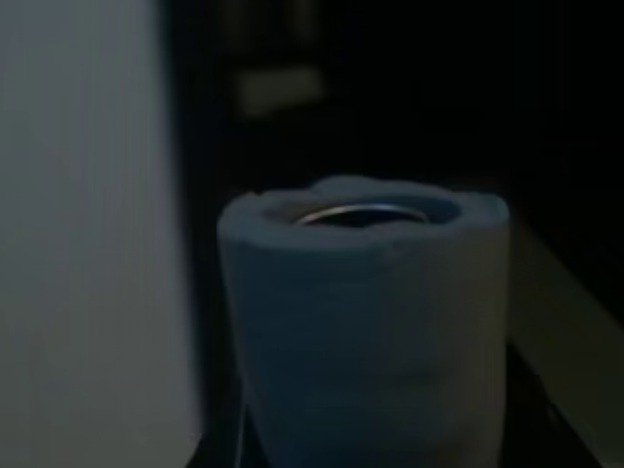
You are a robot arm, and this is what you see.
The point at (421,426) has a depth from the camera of 6.4 centimetres.
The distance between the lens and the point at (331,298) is 6.5 centimetres.
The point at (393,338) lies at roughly 6.2 centimetres from the camera.
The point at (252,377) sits 7.3 centimetres from the camera.
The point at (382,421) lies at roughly 6.4 centimetres from the camera.
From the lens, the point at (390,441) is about 6.5 centimetres away.
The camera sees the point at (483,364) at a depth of 6.3 centimetres.
